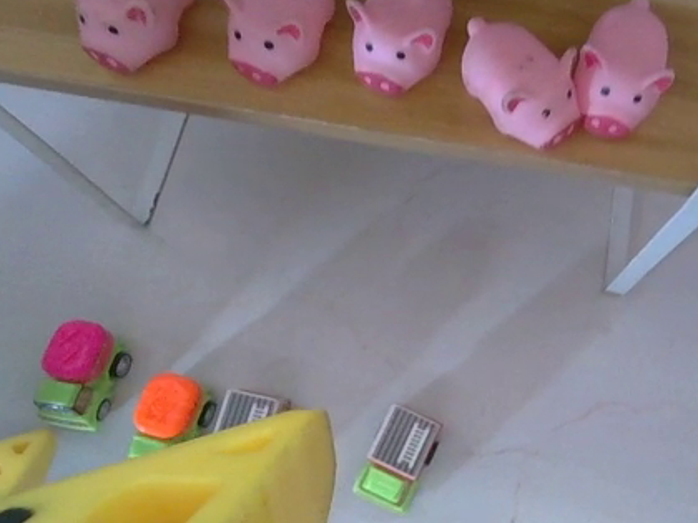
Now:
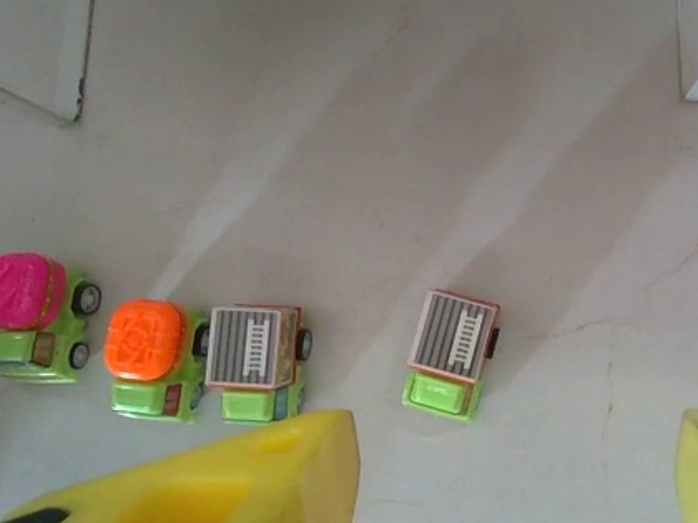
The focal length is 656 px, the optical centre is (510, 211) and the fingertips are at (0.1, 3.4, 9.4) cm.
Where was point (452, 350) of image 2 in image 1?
[401, 451]
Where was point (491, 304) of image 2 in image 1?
[436, 421]
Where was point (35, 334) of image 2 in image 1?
[80, 387]
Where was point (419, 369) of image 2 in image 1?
[374, 462]
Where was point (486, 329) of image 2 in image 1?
[429, 440]
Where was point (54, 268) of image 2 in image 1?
[108, 337]
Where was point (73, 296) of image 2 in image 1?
[113, 361]
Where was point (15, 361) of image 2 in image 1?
[59, 405]
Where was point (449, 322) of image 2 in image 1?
[404, 430]
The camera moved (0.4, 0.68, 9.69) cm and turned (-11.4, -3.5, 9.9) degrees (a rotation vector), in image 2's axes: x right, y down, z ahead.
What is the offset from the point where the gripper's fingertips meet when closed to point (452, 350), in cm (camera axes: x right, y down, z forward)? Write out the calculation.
In image 1: (401, 451)
Lens distortion: small, but the shift is too small to rely on once the turn is undone
Depth: about 23.7 cm
Right of the camera = (x - centre x) * depth / focal length = (452 - 510) * 23.7 / 656 = -2.1 cm
Down from the camera = (y - centre y) * depth / focal length = (350 - 211) * 23.7 / 656 = 5.0 cm
From the fingertips = (right, down, depth) - fingertips = (-2.1, 5.0, 23.7) - (0.1, 3.4, 9.4) = (-2.2, 1.6, 14.3) cm
Between the fingers? no
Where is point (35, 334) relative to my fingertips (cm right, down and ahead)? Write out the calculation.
In image 1: (80, 387)
Lens distortion: small
With the camera's turn undone = (80, 387) rotated by (11.4, 3.5, -9.9) degrees = (174, 311)
Shift in x = 174 - 35 = 139 px
Pixels from centre = 174 - 510 = -336 px
Depth = (focal length * move right - pixels from centre * move ahead) / shift = (656 * 0.4 - (-336) * 9.69) / 139 = (262.4 - (-3255.84)) / 139 = 3518.24 / 139 = 25.3 cm
Right of the camera: about -18.6 cm
Down from the camera: about 4.8 cm
From the fingertips = (right, down, depth) - fingertips = (-18.6, 4.8, 25.3) - (0.1, 3.4, 9.4) = (-18.7, 1.4, 15.9) cm
Between the fingers? no
